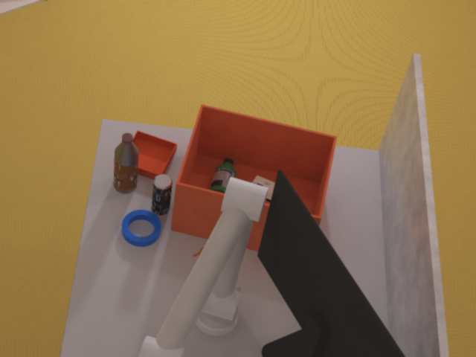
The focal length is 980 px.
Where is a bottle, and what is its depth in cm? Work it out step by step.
Location: (126, 165)
Edges: (114, 163), (137, 164)
Apparent size = sqrt((137 - 114)^2 + (164 - 163)^2) = 23 px
Real size: about 6.5 cm
Depth = focal length * real size / apparent size = 980 * 6.5 / 23 = 277.0 cm
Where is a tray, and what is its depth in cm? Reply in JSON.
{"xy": [153, 154], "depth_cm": 294.3}
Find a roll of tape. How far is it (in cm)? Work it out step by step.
Location: (140, 239)
Edges: (121, 228), (161, 228)
Apparent size = 161 - 121 = 40 px
Real size: about 11.1 cm
Depth = focal length * real size / apparent size = 980 * 11.1 / 40 = 271.9 cm
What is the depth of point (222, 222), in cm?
236.6
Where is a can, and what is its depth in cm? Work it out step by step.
Location: (161, 194)
Edges: (152, 194), (170, 195)
Apparent size = sqrt((170 - 152)^2 + (195 - 194)^2) = 18 px
Real size: about 5.0 cm
Depth = focal length * real size / apparent size = 980 * 5.0 / 18 = 272.2 cm
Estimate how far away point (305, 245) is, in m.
2.310
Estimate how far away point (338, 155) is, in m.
3.033
